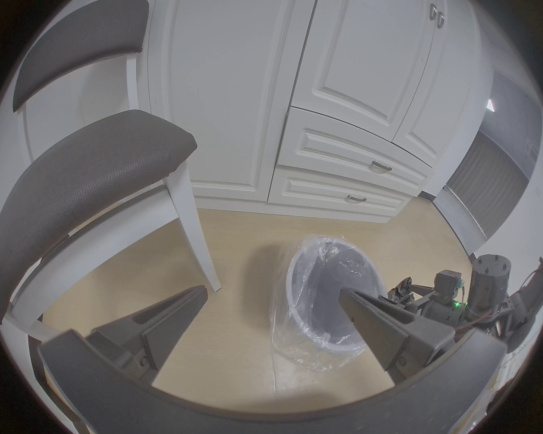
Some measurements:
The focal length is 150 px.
[request] please estimate depth for the surface at (268,228)
(Unit: mm)
[reply] About 621 mm.
[request] How far does the camera sit from the surface at (290,274) (mm)?
[reply] About 254 mm.
[request] Depth reading at the surface at (228,307) (mm)?
[reply] About 387 mm.
[request] What's the camera's distance to the surface at (217,261) (mm)?
[reply] About 479 mm.
[request] What is the distance between the surface at (347,112) and the surface at (268,228), measured point to point (mm)?
[reply] About 507 mm.
[request] Depth check: which is nearer the camera, the surface at (166,253) or the surface at (347,112)?
[reply] The surface at (347,112).
